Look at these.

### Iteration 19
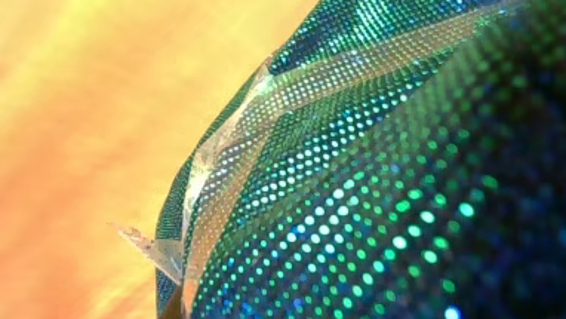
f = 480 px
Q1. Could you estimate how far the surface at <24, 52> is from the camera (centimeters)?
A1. 39.9

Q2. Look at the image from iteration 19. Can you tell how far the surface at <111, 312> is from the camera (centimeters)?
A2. 31.8


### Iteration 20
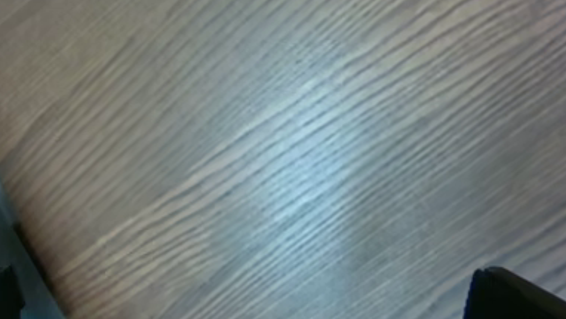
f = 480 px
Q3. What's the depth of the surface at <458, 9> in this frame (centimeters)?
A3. 33.7

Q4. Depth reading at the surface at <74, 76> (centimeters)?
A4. 39.5

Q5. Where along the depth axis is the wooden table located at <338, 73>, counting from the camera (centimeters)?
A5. 35.2


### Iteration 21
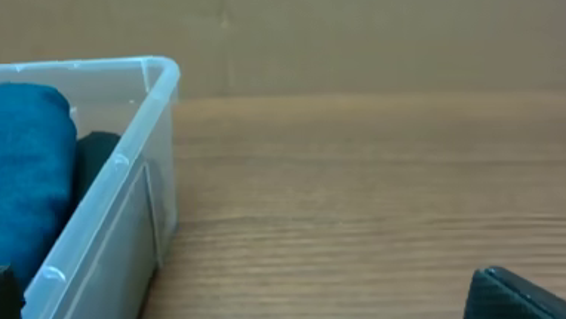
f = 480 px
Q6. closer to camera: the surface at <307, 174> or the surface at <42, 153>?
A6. surface at <42, 153>

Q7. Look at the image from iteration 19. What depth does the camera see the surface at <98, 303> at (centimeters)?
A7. 32.6

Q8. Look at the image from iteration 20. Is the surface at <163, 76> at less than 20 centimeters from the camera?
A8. nope

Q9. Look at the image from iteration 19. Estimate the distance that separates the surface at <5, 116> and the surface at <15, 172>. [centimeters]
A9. 5.6

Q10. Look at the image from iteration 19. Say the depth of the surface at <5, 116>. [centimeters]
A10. 40.6

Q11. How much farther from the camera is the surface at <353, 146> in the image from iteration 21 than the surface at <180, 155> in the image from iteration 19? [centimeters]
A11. 22.4

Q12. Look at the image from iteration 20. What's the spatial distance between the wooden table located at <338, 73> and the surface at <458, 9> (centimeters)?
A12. 9.3

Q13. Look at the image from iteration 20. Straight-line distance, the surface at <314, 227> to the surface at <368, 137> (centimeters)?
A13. 7.5

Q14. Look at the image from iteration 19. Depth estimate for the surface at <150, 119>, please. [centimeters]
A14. 31.3

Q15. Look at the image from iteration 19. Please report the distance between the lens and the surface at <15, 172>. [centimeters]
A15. 39.0

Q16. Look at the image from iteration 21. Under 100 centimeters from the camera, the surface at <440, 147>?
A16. yep

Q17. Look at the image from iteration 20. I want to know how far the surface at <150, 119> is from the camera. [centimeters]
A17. 38.0

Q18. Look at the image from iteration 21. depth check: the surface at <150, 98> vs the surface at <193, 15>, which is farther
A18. surface at <193, 15>

